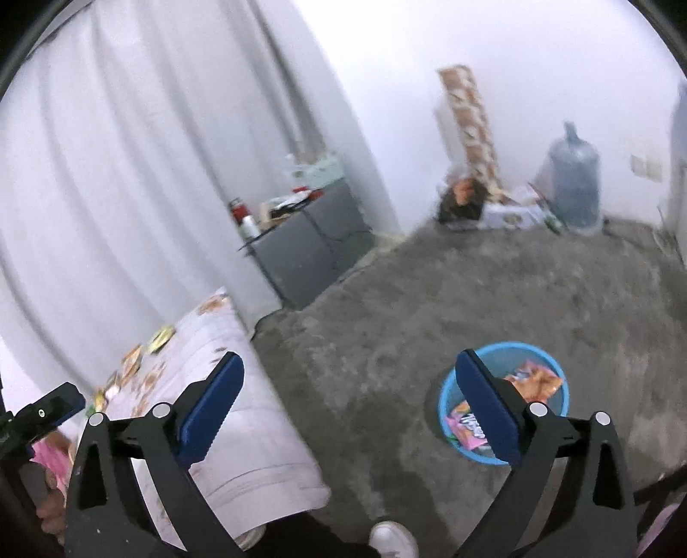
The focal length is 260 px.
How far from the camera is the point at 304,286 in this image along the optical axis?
4.091 ft

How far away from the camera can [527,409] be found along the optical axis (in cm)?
6.3

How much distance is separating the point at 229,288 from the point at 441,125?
1500 millimetres

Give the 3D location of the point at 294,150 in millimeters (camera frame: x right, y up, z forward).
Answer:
(-314, 732, 1311)

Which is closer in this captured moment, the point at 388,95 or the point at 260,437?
the point at 260,437

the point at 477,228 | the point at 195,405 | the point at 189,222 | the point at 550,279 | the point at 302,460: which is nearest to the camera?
the point at 195,405

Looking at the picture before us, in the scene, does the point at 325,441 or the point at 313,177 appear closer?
the point at 325,441

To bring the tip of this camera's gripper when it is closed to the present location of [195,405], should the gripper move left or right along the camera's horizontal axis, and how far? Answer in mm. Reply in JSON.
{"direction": "left", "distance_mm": 52}

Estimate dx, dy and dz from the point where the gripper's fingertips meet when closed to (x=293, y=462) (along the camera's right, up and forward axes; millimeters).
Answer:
(-65, -161, 113)

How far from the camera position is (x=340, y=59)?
0.917 metres

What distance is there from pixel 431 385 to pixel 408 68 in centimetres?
156.3

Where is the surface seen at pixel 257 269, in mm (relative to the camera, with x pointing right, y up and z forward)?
(-453, 69, 1236)

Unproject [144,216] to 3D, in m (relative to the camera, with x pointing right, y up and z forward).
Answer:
(-0.889, 0.288, 0.862)

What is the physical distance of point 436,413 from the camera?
2.115ft

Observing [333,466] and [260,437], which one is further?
[333,466]

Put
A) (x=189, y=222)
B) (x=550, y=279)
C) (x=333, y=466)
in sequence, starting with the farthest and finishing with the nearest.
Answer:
(x=189, y=222)
(x=550, y=279)
(x=333, y=466)

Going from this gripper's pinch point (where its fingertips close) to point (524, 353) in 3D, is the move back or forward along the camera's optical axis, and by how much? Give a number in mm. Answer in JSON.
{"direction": "forward", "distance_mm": 324}

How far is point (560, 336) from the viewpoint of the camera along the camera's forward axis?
0.618 meters

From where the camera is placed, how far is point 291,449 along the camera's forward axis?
26.2 centimetres

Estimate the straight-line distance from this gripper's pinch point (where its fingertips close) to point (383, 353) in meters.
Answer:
0.790

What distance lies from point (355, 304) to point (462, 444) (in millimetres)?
842

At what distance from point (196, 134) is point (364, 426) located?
54.95 inches

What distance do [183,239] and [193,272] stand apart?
161 millimetres

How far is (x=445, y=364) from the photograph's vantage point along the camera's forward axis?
0.752 m

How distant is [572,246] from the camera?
83.3 cm

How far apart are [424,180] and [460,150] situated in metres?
0.320

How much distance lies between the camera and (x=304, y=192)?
1238 mm
